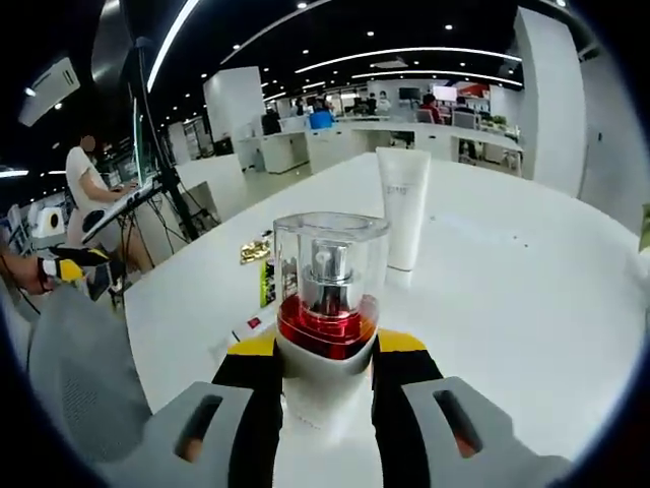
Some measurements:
What's the z-distance of point (x=288, y=140) from the camera? Reply in plain English.
=> The image puts point (x=288, y=140) at a depth of 139.0 inches.
What's the z-distance of the pump bottle @ (x=327, y=305) from the camera? Reply in plain English.
=> The image puts the pump bottle @ (x=327, y=305) at a depth of 2.7 inches.
What's the z-distance of point (x=492, y=332) from the camera? Reply in plain English.
=> The image puts point (x=492, y=332) at a depth of 7.4 inches.
What's the z-distance of point (x=349, y=92) from the camera? Reply in plain English.
=> The image puts point (x=349, y=92) at a depth of 205.0 inches.
What's the z-distance of point (x=427, y=386) from the camera? Reply in plain English.
=> The image puts point (x=427, y=386) at a depth of 2.1 inches.
What's the z-distance of point (x=509, y=262) from the camera? Reply in plain English.
=> The image puts point (x=509, y=262) at a depth of 10.7 inches.
Camera-to-point (x=209, y=205) range? Reply in plain English.
=> Point (x=209, y=205) appears at a camera distance of 74.8 inches.
